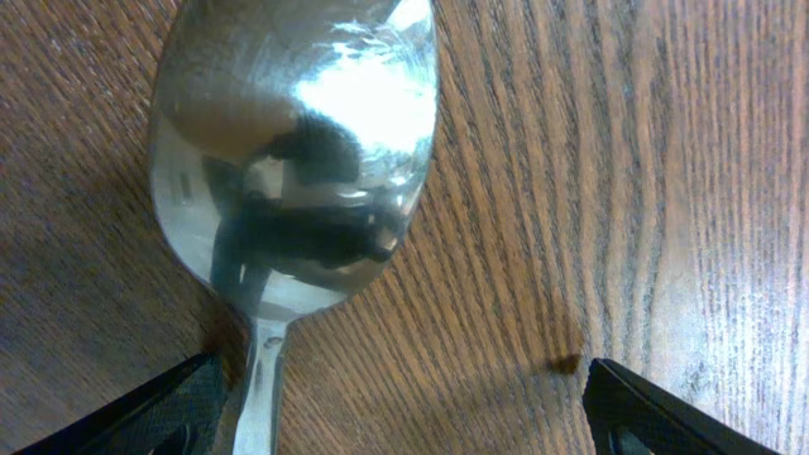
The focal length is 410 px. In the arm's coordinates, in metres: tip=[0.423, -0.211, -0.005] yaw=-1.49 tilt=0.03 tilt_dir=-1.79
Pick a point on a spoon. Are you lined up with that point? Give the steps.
Spoon: at (293, 119)
Where the gripper would land: (399, 369)
Offset right in the picture ≈ -0.017 m
Offset up in the picture ≈ 0.060 m
Picture right, in the arm's axes = (cos(yaw), sin(yaw)) = (cos(-1.49), sin(-1.49)) = (0.081, -0.997)
Picture up, in the arm's axes = (-sin(yaw), cos(yaw)) = (0.997, 0.081)
Move = offset right × picture right + offset up × picture up = -0.017 × (0.081, -0.997) + 0.060 × (0.997, 0.081) = (0.058, 0.022) m
New position = tip + move = (0.423, -0.211) + (0.058, 0.022) = (0.481, -0.189) m
Distance to move = √(0.058² + 0.022²) = 0.062 m
Lined up (within 0.02 m)? 0.062 ≥ 0.02, so no
